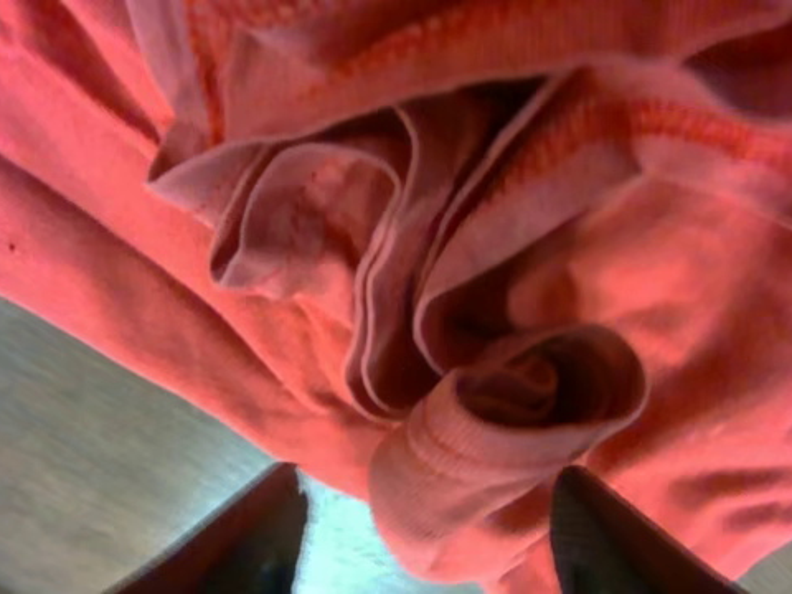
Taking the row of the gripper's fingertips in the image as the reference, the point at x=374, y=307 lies above it.
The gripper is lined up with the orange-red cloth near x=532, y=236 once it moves 1.7cm right and 4.4cm up.
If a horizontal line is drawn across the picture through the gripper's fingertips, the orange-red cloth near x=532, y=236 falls above it.
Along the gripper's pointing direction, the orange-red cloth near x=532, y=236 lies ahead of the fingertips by 1.2cm.
